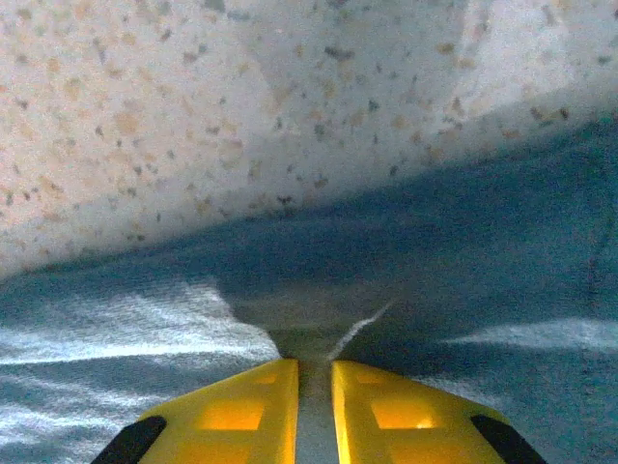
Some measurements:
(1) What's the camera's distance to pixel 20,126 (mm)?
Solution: around 72 mm
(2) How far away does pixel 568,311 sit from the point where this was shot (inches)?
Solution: around 3.0 in
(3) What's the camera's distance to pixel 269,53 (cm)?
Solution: around 6.1 cm
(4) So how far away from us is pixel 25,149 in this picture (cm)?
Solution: around 7.4 cm
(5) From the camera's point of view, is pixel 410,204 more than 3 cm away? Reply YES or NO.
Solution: YES
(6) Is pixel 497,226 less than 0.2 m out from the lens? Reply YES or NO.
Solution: YES
